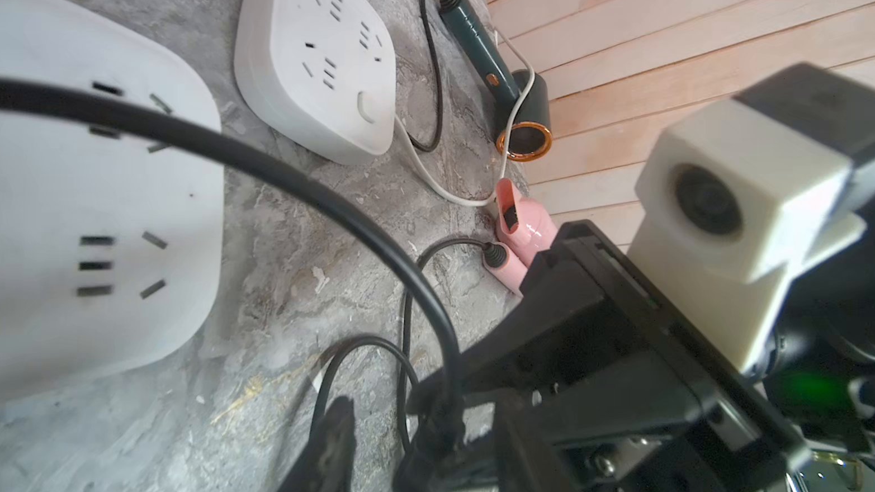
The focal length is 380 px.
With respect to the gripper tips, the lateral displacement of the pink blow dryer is 11 centimeters right.
